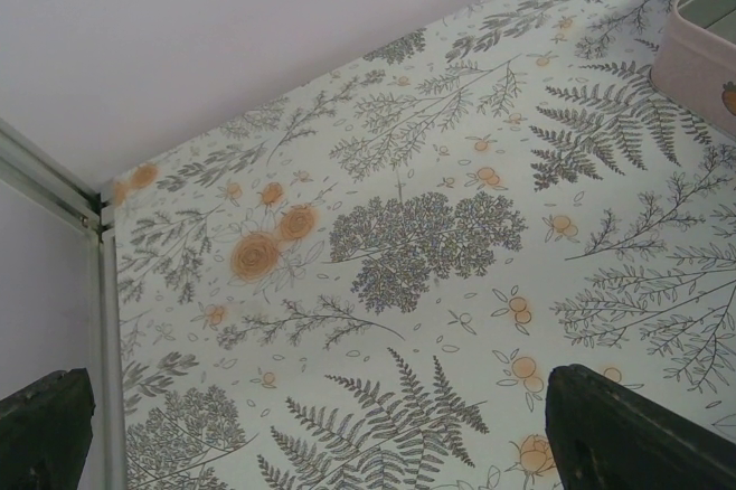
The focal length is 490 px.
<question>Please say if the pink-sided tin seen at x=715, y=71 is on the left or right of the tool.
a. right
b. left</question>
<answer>a.</answer>
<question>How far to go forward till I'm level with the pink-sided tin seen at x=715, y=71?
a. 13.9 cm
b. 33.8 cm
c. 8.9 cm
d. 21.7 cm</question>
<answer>d.</answer>
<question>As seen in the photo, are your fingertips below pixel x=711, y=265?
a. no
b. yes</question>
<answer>b.</answer>
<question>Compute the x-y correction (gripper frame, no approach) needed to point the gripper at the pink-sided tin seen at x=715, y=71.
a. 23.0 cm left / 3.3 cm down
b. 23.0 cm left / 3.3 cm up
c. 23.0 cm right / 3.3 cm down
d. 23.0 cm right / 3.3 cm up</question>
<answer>d.</answer>
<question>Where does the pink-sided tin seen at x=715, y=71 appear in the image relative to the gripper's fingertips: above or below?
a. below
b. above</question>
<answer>b.</answer>
